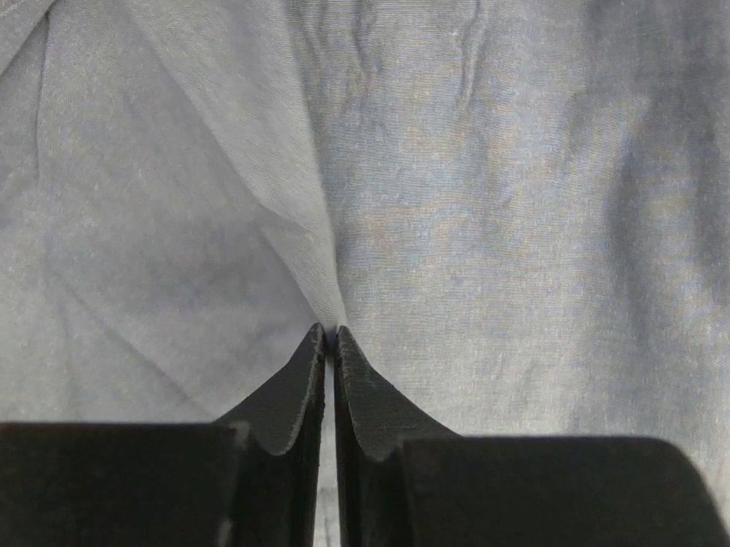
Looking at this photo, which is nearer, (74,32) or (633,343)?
(74,32)

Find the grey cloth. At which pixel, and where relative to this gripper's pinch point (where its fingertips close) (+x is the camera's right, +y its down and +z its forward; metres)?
(524, 206), offset (0.070, -0.046, 0.042)

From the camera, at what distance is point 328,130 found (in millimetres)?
184

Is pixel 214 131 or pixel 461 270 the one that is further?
pixel 461 270

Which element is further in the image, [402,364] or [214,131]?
[402,364]

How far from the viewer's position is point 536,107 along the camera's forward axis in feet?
0.61

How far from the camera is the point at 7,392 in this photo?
0.624ft

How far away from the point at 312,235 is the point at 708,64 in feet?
0.45

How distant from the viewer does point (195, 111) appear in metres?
0.17

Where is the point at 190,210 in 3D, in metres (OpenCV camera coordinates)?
(-0.064, -0.023, 0.177)

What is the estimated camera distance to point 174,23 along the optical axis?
0.16m

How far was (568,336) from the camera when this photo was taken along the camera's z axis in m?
0.20

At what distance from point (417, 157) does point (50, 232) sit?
141 mm

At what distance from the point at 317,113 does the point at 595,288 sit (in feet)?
0.42

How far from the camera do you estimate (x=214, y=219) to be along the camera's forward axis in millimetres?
177

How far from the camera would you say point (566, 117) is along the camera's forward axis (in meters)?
0.19

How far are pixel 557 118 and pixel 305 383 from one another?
14.4 centimetres

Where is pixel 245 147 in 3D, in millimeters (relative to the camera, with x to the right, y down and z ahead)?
(-42, -44, 172)
